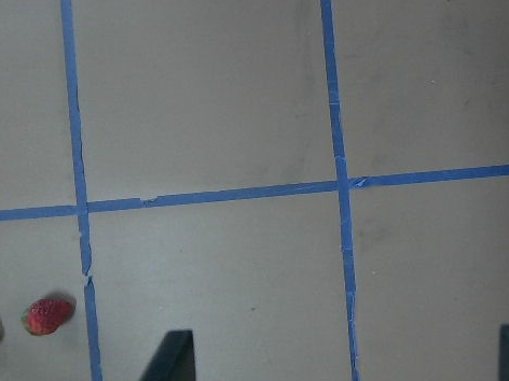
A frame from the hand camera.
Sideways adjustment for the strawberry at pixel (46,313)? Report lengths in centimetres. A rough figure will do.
left by 24 cm
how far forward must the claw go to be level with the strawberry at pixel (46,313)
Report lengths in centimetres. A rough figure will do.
about 27 cm
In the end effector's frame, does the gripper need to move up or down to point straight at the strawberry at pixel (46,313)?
down
